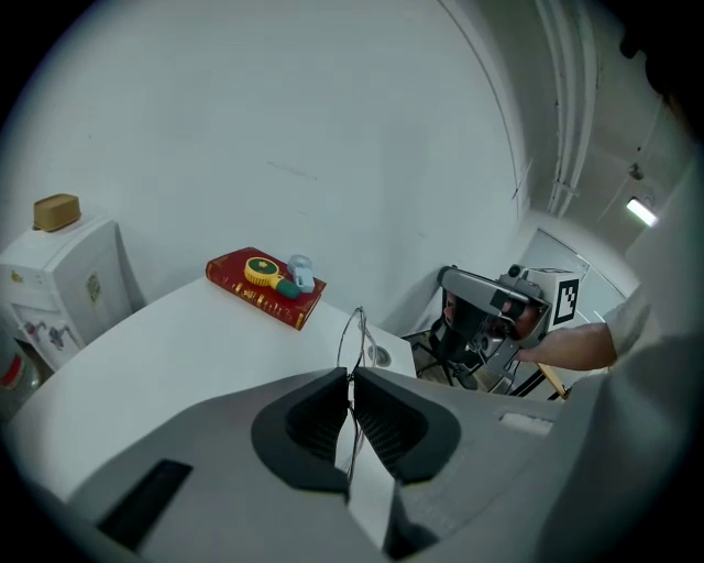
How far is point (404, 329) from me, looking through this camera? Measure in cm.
~173.7 cm
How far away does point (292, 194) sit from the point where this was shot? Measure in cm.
~49.0 cm
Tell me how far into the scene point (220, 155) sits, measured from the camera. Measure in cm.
~32.0 cm
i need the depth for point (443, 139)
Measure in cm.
~60.4 cm
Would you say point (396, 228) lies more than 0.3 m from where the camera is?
yes
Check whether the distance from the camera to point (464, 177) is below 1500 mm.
yes
